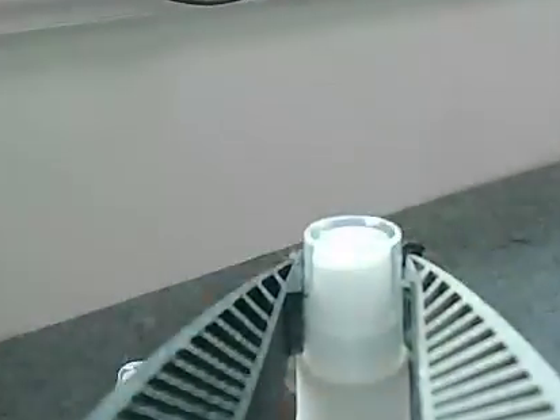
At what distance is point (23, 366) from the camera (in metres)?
0.483

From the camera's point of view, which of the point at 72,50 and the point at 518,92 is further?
the point at 518,92

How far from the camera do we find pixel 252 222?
1.785 ft

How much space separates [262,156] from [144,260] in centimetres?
12.9

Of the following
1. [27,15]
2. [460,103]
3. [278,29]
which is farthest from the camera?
[460,103]

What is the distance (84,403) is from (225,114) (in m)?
0.233

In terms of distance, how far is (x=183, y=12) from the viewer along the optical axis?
43.6cm

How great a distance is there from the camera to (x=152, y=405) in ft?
0.311

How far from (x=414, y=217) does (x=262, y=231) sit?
0.577 ft

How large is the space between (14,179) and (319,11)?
0.838 feet

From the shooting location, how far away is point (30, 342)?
50.4cm

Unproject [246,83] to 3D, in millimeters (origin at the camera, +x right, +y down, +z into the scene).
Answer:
(-27, -100, 481)

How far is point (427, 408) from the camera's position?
0.089 metres

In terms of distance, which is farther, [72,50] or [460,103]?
[460,103]

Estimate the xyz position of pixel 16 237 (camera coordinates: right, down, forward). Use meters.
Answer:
(-0.188, 0.019, 0.460)

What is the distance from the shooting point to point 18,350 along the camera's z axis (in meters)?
0.497

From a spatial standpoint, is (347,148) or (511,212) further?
(511,212)

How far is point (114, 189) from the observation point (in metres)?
0.475

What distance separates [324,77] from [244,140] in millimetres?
85

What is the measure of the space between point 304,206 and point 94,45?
0.754ft

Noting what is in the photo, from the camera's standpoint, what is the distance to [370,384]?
128 mm

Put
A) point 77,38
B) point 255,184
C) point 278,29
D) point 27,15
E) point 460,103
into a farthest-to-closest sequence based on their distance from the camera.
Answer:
point 460,103 > point 255,184 > point 278,29 > point 77,38 > point 27,15

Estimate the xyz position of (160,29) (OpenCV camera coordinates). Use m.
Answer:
(-0.084, -0.128, 0.435)
